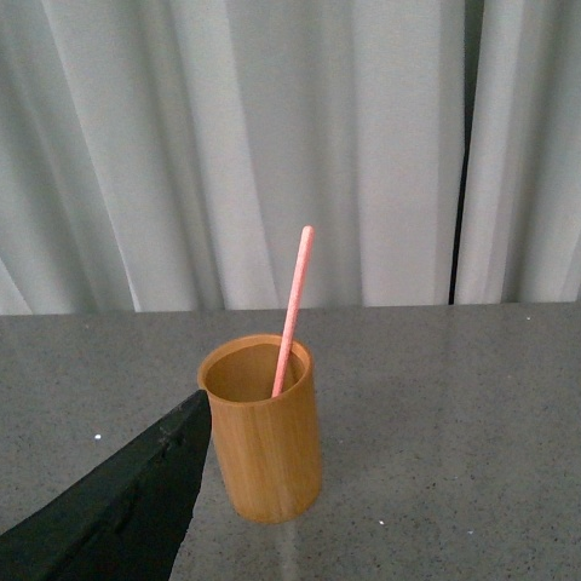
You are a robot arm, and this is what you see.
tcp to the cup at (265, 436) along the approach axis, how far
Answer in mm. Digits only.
157
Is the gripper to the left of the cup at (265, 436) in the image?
no
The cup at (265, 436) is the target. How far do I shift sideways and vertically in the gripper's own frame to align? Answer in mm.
left: 73, down: 174
